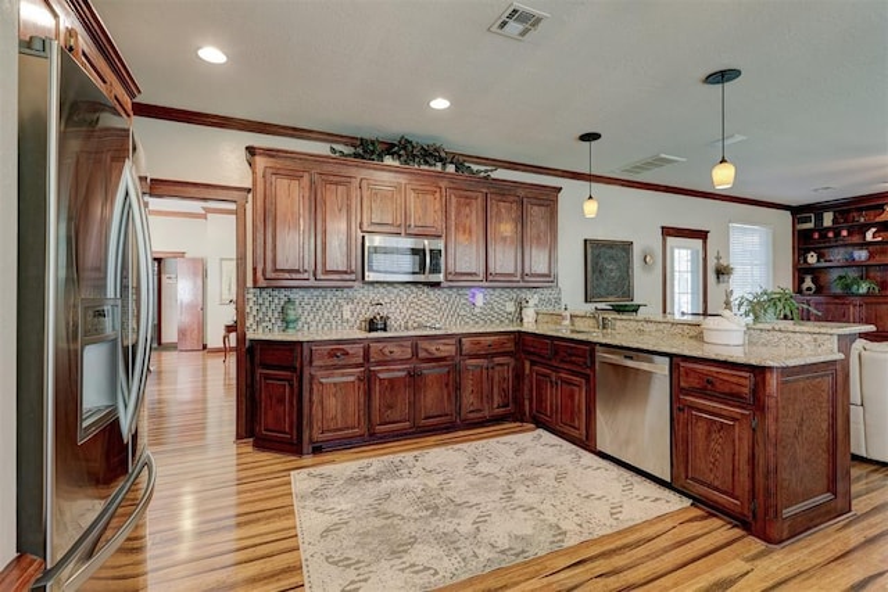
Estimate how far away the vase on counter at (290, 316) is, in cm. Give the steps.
Edge pixels: (289, 297), (291, 332)
Actual size ≈ 31.7 cm
Size in pixels = √((291 − 289)² + (332 − 297)²) = 35 px
Focal length ≈ 450 px
Distance from the camera = focal length × actual size / size in pixels = 450 × 31.7 / 35 = 407.6 cm
